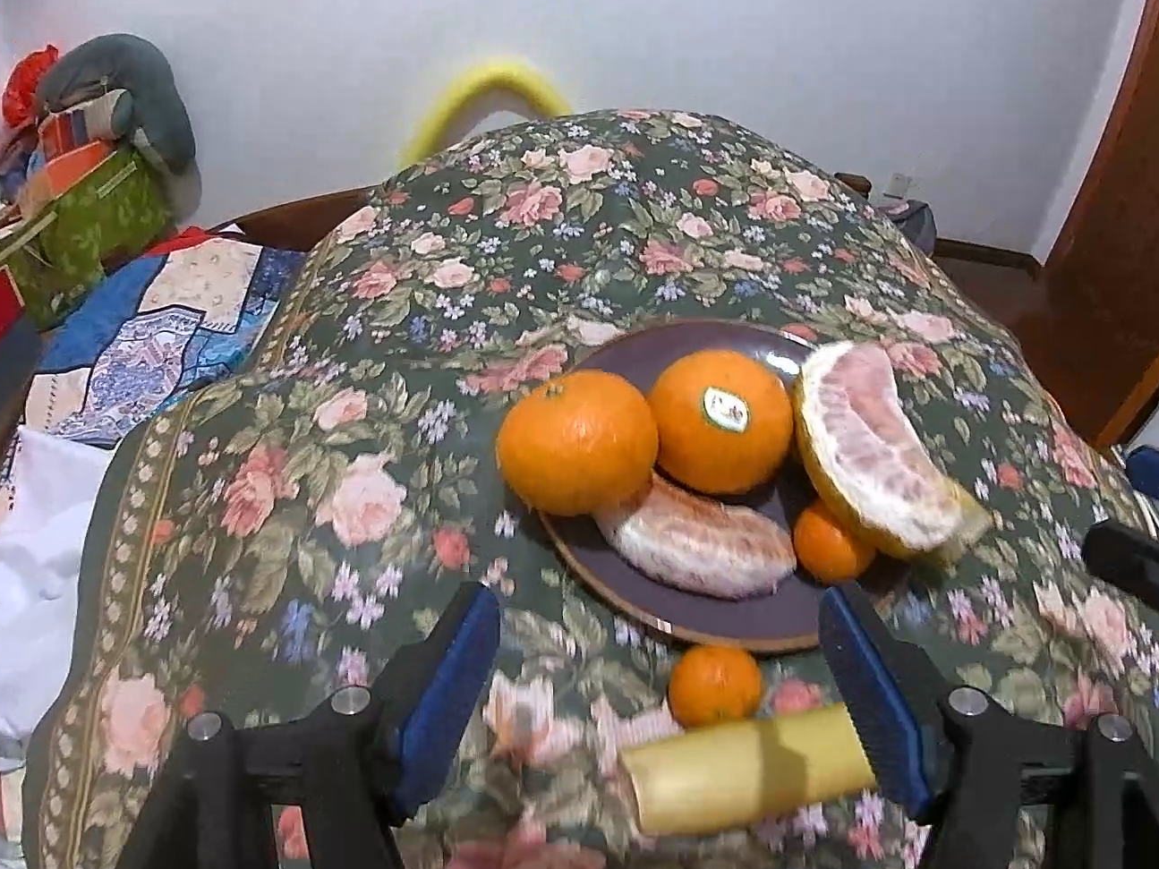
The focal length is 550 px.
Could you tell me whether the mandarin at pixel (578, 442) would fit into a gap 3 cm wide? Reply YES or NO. NO.
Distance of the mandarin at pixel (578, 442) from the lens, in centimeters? Around 19.5 cm.
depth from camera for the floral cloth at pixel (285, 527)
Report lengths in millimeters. Around 203 mm.
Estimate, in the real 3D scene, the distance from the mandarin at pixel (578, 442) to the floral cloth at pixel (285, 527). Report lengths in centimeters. Around 14.4 cm.
